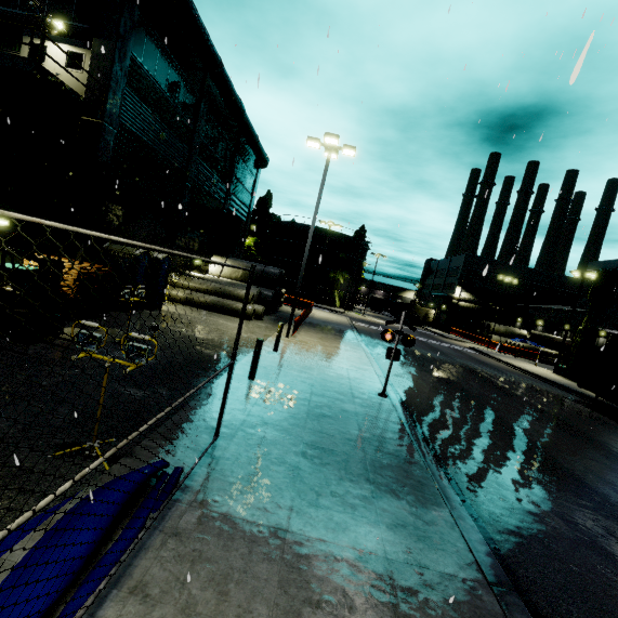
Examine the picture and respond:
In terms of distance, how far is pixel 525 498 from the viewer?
23.2 ft

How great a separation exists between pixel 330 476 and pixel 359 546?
1.47 meters

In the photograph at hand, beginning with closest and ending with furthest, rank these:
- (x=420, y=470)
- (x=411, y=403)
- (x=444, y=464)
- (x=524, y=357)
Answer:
(x=420, y=470)
(x=444, y=464)
(x=411, y=403)
(x=524, y=357)

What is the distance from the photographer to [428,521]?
200 inches

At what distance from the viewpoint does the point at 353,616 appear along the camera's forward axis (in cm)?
327

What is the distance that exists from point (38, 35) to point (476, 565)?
21.7 m

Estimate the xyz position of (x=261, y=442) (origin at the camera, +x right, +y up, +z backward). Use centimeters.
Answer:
(-88, -245, -628)

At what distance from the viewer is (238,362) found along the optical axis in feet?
38.7

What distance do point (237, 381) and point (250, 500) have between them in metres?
4.88

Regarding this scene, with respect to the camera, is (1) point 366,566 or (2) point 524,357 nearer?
(1) point 366,566

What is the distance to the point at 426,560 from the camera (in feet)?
14.0

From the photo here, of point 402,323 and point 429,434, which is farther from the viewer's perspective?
point 402,323

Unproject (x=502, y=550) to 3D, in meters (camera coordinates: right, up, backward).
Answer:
(2.98, -3.72, -5.22)

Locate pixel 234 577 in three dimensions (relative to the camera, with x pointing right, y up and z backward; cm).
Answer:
(-75, -270, -340)

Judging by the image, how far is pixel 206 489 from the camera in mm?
4616

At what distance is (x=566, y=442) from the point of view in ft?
39.0

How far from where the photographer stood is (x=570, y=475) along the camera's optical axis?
8893mm

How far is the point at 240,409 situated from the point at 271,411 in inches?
27.6

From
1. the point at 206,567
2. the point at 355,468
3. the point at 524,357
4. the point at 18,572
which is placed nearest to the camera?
the point at 18,572

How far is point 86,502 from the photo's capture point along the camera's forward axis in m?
3.73

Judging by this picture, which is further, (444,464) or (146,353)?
(444,464)

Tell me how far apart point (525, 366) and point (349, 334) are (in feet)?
66.6

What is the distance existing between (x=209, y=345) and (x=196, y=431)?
23.7ft
